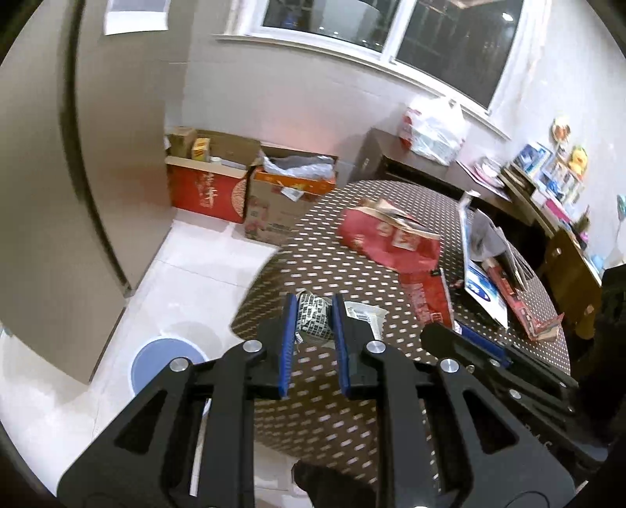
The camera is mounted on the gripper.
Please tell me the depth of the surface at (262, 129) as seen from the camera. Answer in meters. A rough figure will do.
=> 1.14
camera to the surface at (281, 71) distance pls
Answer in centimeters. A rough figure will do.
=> 93
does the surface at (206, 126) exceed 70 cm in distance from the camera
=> Yes.
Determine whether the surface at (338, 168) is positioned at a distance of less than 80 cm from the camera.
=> No.
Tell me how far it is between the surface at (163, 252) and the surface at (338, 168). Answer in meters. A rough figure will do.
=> 0.99
